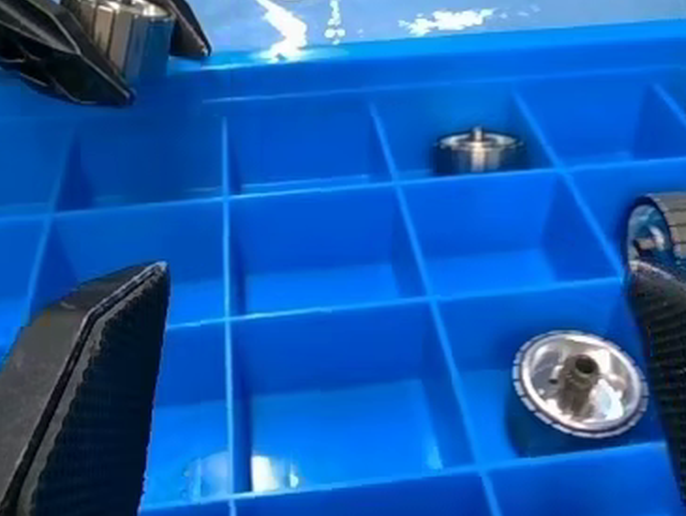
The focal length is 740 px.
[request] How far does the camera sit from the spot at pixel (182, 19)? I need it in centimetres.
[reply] About 24.1 centimetres
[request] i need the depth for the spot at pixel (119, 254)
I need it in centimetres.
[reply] About 22.5 centimetres
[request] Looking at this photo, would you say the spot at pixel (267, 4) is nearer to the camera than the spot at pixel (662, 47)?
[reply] No
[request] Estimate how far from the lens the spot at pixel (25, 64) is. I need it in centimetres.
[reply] About 20.8 centimetres
